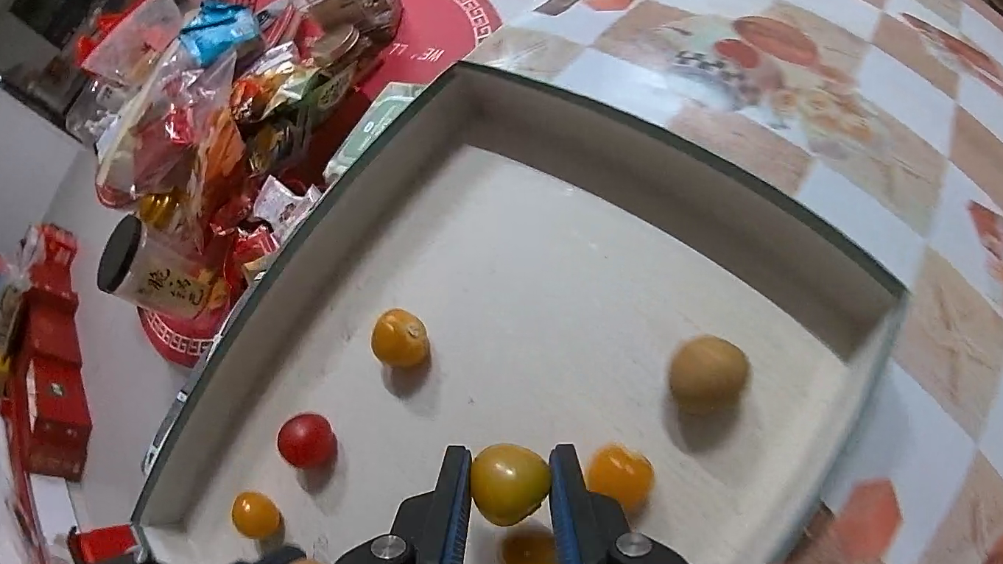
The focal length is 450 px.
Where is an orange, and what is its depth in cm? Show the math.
Location: (398, 337)
Edge pixels: (400, 308), (400, 367)
Apparent span = 367 - 308 = 59 px
True span ≈ 2.2 cm
Depth = focal length · true span / apparent span = 450 · 2.2 / 59 = 16.8 cm
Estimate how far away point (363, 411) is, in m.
0.177
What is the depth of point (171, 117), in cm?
44.3
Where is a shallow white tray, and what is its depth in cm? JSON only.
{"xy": [557, 241], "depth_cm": 17.7}
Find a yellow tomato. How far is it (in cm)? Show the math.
Location: (508, 476)
Edge pixels: (479, 453), (535, 509)
Apparent span = √((535 - 479)² + (509 - 453)²) = 79 px
True span ≈ 2.0 cm
Depth = focal length · true span / apparent span = 450 · 2.0 / 79 = 11.4 cm
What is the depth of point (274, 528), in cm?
16.6
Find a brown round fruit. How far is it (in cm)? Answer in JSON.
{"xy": [708, 367], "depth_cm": 12.6}
